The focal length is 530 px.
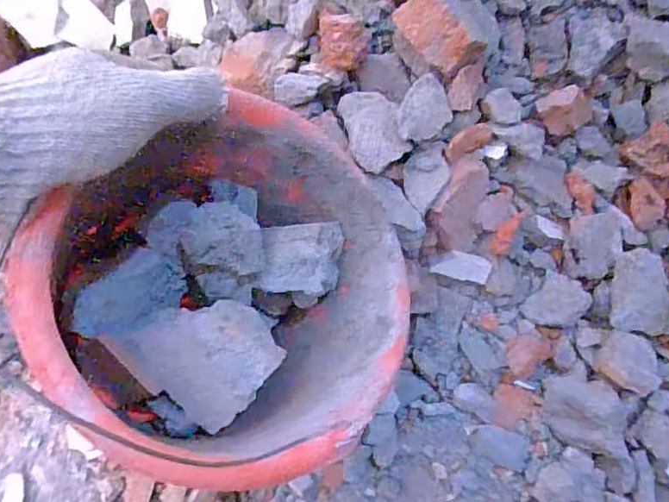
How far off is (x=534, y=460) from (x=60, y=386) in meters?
0.39

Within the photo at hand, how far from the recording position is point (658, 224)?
1.534 ft

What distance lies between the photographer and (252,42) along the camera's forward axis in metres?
0.49

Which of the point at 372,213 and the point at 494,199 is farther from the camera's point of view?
the point at 494,199

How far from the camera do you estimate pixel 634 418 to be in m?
0.46

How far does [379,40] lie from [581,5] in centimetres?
18.7

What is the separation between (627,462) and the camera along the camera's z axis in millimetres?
449

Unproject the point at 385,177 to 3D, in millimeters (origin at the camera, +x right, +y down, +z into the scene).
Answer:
(43, -62, 444)

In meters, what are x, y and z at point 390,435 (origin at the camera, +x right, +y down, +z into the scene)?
(0.050, 0.166, 0.475)

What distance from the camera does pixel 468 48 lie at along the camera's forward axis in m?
0.41

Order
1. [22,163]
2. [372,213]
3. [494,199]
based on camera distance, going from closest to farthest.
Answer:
[22,163], [372,213], [494,199]

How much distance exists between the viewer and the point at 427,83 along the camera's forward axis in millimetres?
431

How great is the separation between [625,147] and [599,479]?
0.29 m

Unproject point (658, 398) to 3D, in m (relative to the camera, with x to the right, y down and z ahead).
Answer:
(0.283, 0.129, 0.457)

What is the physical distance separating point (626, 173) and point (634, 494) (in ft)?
0.91

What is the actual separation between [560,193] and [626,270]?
0.08 meters

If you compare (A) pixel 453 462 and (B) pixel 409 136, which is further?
(A) pixel 453 462

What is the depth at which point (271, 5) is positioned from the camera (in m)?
0.47

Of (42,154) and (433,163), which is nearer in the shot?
(42,154)

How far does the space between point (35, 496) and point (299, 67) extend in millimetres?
470

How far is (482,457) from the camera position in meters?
0.46

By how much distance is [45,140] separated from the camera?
22.4 cm

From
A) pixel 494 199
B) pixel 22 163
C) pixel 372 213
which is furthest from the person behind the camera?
pixel 494 199
